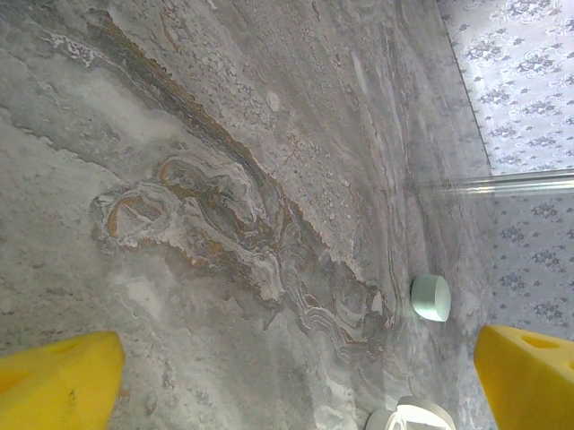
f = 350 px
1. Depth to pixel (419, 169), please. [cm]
Depth: 37.6 centimetres.
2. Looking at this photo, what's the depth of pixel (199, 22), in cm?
That's 14.8 centimetres.
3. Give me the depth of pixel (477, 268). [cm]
62.5 centimetres.
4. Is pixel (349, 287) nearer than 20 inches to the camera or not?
Yes.
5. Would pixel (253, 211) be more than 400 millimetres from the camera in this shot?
No.
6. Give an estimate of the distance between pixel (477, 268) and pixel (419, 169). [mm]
348 millimetres or so.
